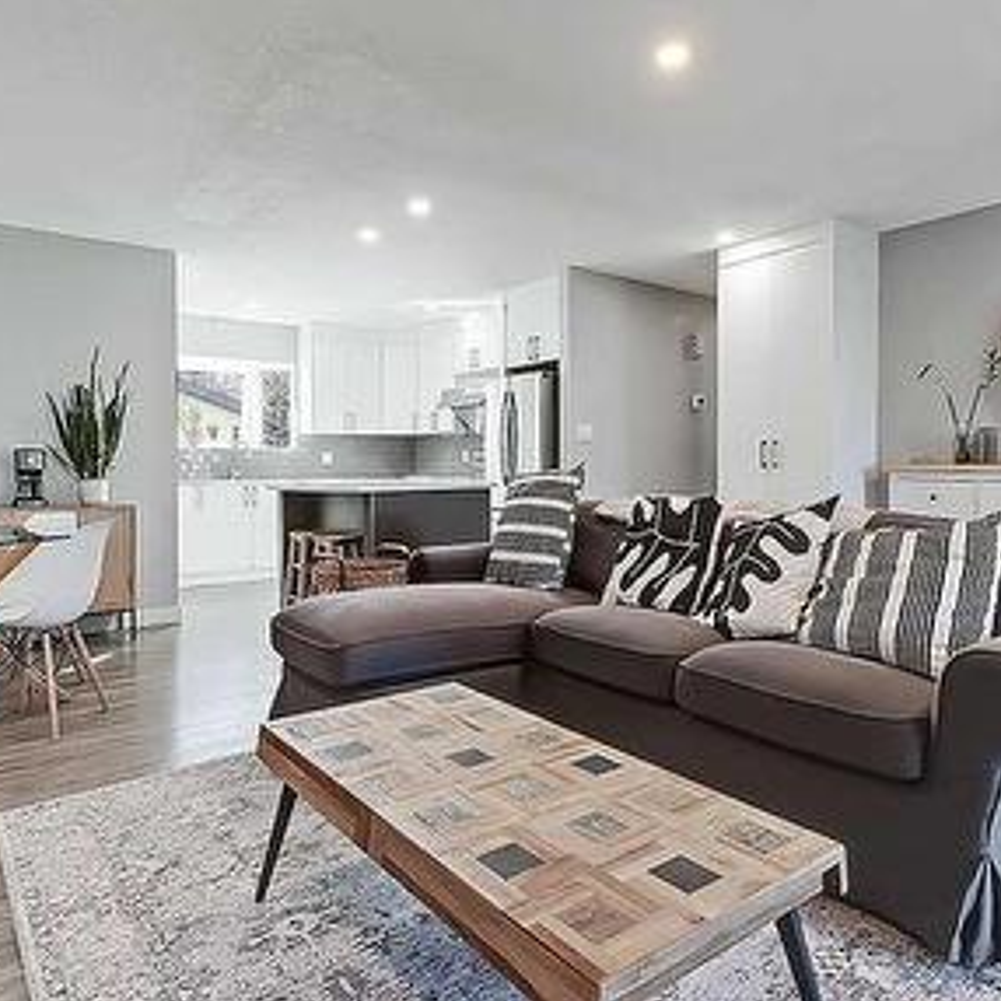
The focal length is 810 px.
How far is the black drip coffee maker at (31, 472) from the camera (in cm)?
470.7
